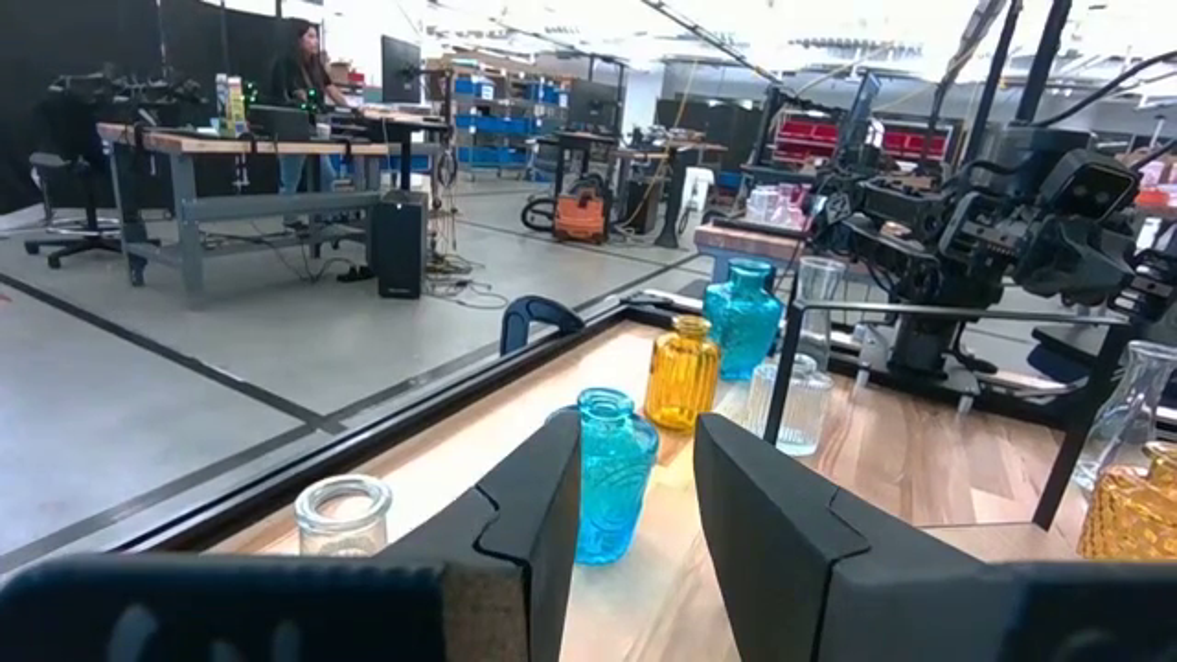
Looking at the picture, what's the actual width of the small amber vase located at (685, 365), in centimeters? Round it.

6 cm

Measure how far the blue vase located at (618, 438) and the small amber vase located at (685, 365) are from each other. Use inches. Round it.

8 in

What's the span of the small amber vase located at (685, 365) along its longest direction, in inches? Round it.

4 in

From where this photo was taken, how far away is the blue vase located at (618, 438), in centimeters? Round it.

34 cm

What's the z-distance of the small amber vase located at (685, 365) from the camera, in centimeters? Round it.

52 cm

